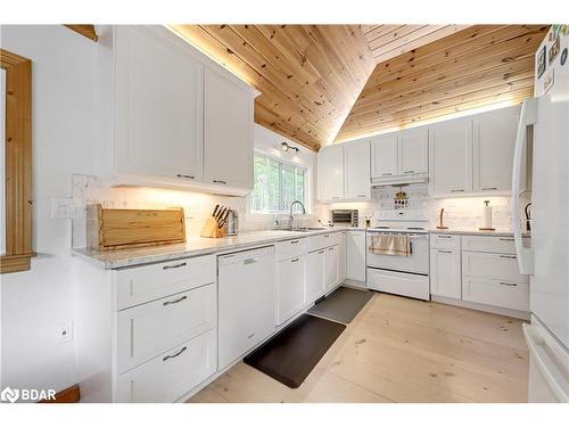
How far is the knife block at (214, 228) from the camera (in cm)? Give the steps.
Endpoints: (201, 229), (225, 229)
Actual size ≈ 22.0 cm
Apparent size = 225 − 201 = 24 px
Focal length ≈ 220 px
Distance from the camera = focal length × actual size / apparent size = 220 × 22.0 / 24 = 201.7 cm
